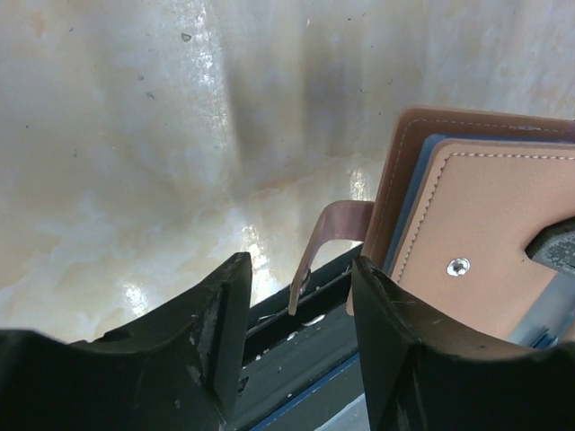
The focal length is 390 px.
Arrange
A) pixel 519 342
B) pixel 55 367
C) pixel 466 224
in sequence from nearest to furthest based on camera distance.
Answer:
pixel 55 367, pixel 466 224, pixel 519 342

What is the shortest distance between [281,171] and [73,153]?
0.084 meters

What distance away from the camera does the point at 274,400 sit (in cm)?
25.7

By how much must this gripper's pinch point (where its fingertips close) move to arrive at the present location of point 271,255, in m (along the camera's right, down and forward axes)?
(-0.012, 0.001, 0.049)

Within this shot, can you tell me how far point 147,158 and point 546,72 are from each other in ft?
0.905

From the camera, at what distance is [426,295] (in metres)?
0.146

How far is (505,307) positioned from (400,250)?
0.216 feet

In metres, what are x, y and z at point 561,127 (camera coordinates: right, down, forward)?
(0.088, -0.028, 0.121)

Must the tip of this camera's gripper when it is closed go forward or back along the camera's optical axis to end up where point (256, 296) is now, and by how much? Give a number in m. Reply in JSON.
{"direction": "forward", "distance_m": 0.057}

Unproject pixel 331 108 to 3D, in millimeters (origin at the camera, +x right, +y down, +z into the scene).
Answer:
(20, -49, 177)

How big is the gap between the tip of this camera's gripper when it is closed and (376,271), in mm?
37

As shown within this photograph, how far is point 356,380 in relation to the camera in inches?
11.87

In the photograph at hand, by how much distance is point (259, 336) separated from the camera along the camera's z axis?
0.228 m

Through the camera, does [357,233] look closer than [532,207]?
No

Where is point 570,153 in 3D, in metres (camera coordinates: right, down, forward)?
(0.085, -0.019, 0.113)

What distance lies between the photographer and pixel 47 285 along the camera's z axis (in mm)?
142

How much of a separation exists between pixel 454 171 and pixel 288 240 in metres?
0.103

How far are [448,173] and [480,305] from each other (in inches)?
2.83

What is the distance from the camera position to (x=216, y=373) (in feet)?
0.307

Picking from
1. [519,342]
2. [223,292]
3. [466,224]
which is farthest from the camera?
[519,342]

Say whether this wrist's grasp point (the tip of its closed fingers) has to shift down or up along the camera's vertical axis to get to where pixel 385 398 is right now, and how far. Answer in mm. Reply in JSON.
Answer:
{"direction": "down", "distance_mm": 23}

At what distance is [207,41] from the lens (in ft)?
0.440

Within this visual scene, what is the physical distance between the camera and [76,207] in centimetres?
13.6

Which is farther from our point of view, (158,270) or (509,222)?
(158,270)

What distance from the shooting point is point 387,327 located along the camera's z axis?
86mm

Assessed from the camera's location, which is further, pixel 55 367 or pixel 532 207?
pixel 532 207

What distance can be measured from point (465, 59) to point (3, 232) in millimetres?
229
